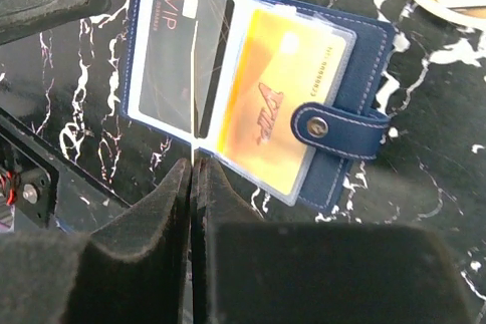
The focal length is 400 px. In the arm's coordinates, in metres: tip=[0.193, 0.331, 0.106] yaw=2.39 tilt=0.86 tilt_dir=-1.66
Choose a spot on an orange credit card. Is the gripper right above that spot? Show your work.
Orange credit card: pixel (291, 64)
Spot straight below the gripper: (275, 127)
Gap right in the image ≈ 0.006 m
Gap up in the image ≈ 0.033 m
Image right, in the arm's axes = (cos(yaw), sin(yaw)) = (cos(2.39), sin(2.39)) = (-0.731, 0.683)
Image up, in the arm's axes = (-sin(yaw), cos(yaw)) = (-0.683, -0.731)
Move = gap right × image right + gap up × image up = 0.006 × (-0.731, 0.683) + 0.033 × (-0.683, -0.731) = (-0.027, -0.020) m
Goal = tip + move = (0.193, 0.331) + (-0.027, -0.020) = (0.166, 0.311) m
Distance to move = √((-0.027)² + (-0.020)²) = 0.034 m
Lined up (within 0.02 m)? 0.034 ≥ 0.02, so no
